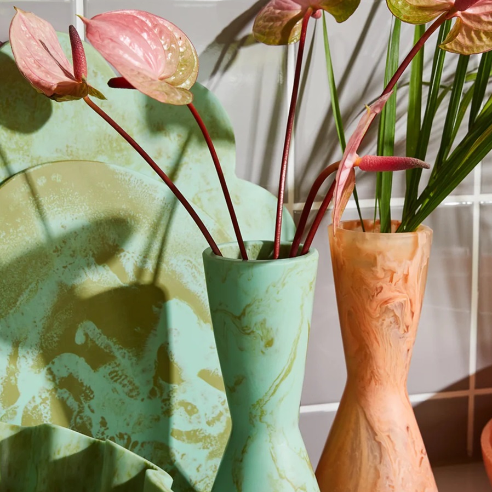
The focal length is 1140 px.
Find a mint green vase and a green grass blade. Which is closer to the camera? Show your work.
Mint green vase: pixel (264, 436), depth: about 89.2 cm
Green grass blade: pixel (388, 129), depth: about 99.0 cm
Compare the depths: 89.2 < 99.0
Answer: mint green vase
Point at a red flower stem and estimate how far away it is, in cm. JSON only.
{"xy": [289, 136], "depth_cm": 90.8}
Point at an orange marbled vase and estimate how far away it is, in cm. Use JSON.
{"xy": [376, 393], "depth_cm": 96.8}
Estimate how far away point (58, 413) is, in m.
0.953
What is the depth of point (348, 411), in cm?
97.5
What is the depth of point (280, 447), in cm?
89.5
